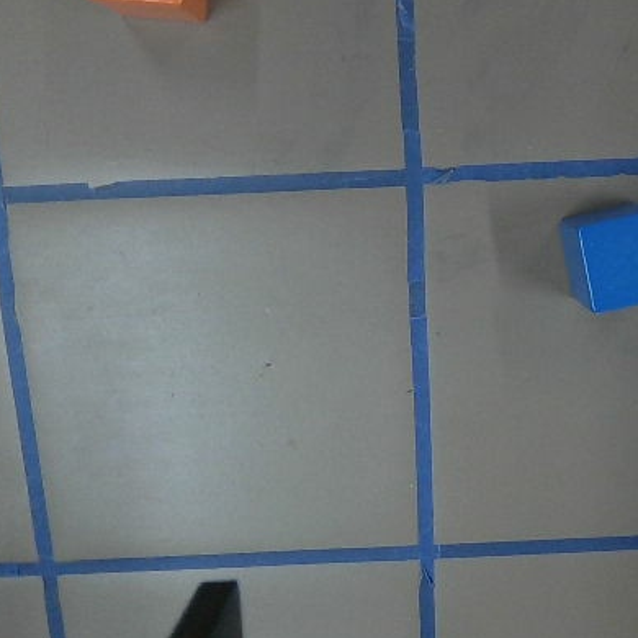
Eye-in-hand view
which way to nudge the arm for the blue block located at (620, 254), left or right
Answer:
From what I can see, right.
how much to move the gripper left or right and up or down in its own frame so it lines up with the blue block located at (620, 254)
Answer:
It's 10.0 cm right and 6.5 cm up.
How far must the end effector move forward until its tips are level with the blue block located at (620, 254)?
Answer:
About 25.6 cm along the axis.
